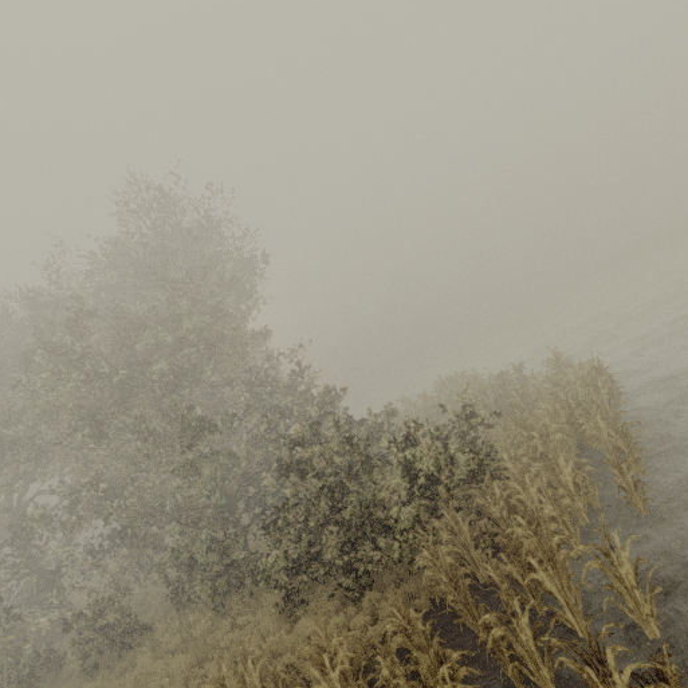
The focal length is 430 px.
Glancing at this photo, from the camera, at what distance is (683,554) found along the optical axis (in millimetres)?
7799

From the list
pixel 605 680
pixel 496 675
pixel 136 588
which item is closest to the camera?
pixel 605 680

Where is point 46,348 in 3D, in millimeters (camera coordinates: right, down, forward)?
(-9734, 172, 13427)

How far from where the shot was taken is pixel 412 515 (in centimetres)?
996

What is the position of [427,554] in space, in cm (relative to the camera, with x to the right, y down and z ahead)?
(171, 444, 887)

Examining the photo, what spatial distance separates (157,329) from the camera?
1486 cm

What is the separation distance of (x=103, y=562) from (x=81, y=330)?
974cm

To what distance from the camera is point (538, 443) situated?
38.6 ft

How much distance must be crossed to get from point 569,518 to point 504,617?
11.5 feet

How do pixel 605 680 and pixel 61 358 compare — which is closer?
pixel 605 680

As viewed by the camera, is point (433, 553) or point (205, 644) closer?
point (433, 553)

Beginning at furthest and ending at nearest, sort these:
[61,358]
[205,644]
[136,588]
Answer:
[136,588], [61,358], [205,644]

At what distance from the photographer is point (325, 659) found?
6848mm

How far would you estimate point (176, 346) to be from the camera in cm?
1571

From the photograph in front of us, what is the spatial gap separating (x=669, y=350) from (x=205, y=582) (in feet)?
64.1

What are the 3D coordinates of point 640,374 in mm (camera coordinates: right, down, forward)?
(11199, 1260, 17001)

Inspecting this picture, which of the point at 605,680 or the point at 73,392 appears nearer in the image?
the point at 605,680

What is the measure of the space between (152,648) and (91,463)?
7460 mm

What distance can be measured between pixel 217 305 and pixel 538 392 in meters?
13.5

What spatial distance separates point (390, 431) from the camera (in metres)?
17.5

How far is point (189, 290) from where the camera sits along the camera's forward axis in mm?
16294

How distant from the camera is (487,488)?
10728 mm

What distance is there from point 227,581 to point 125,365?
823 centimetres
